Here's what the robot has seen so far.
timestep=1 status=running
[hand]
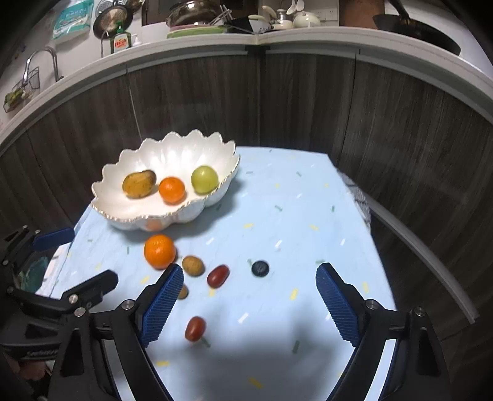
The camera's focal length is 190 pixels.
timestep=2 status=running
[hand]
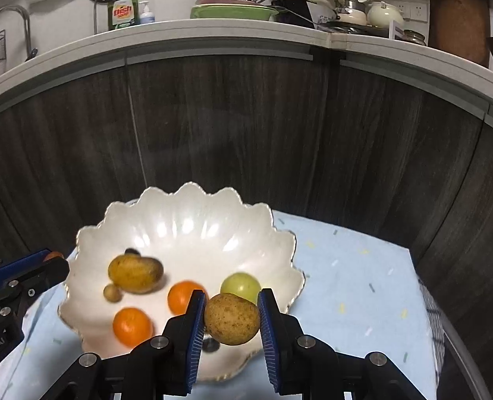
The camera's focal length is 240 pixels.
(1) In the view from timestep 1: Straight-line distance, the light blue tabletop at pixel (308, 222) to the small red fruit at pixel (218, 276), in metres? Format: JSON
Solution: {"answer_m": 0.157}
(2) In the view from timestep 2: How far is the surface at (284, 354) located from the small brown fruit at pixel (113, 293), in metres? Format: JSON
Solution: {"answer_m": 0.256}
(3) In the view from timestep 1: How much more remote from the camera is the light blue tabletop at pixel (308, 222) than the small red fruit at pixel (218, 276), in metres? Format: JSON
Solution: {"answer_m": 0.070}
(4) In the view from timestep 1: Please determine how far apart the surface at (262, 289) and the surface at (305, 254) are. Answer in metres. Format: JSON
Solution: {"answer_m": 0.076}
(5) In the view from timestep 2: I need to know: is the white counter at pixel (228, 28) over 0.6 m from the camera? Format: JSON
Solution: {"answer": false}
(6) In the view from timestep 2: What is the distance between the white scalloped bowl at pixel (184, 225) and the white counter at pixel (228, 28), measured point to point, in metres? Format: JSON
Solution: {"answer_m": 0.370}
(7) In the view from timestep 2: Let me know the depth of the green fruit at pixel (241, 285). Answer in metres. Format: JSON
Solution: {"answer_m": 0.242}
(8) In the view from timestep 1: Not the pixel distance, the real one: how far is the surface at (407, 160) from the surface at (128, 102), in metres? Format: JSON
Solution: {"answer_m": 0.717}
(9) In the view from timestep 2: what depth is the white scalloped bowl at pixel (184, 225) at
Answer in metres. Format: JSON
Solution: {"answer_m": 0.353}
